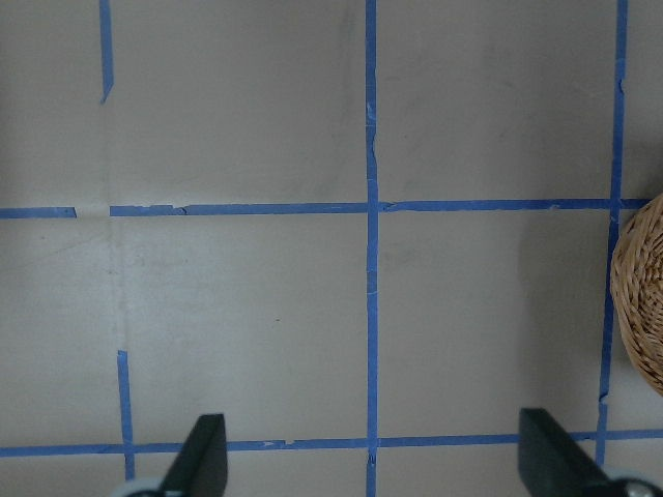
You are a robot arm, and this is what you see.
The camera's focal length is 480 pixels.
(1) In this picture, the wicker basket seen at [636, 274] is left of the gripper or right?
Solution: right
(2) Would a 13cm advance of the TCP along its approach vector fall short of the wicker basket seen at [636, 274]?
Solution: yes
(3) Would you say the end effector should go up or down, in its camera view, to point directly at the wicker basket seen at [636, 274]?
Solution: up
